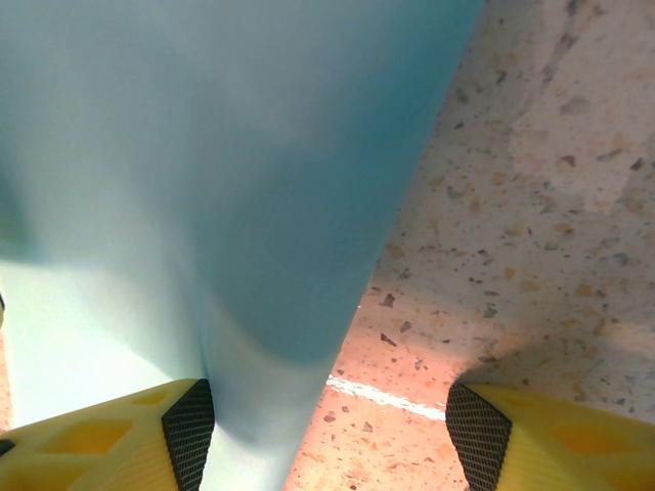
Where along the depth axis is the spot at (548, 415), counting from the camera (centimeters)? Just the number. 7.0
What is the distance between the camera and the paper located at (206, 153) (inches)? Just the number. 2.9
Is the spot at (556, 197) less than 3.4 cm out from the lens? no
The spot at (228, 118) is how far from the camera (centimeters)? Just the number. 7.0
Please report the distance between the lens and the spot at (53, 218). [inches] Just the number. 3.6
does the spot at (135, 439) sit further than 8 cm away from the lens no
